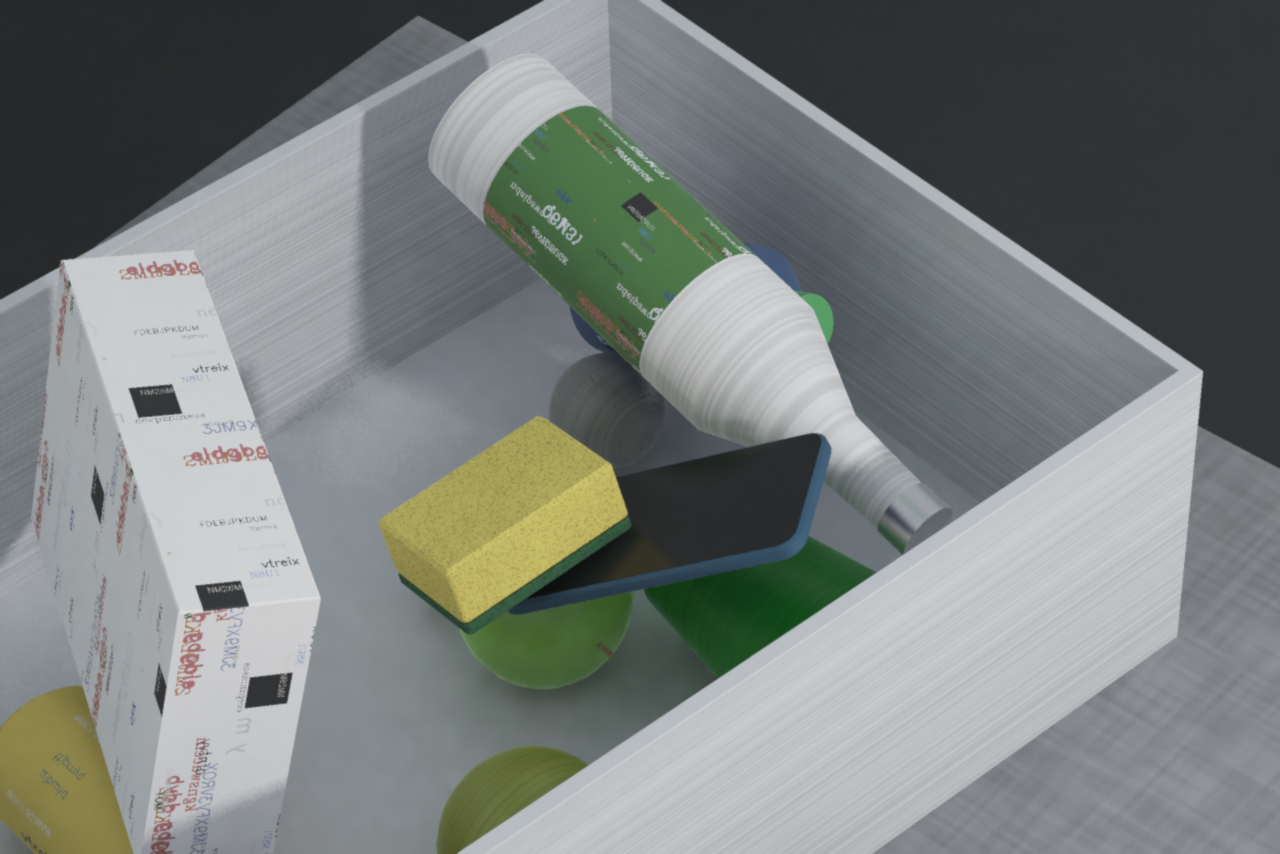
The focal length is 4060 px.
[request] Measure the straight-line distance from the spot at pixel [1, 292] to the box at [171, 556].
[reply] Approximately 1.48 meters.
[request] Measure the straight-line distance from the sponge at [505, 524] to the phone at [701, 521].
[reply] Approximately 0.09 meters.
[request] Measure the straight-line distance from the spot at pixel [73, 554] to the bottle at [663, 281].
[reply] Approximately 0.29 meters.
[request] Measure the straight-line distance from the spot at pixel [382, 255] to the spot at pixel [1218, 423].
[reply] Approximately 1.09 meters.
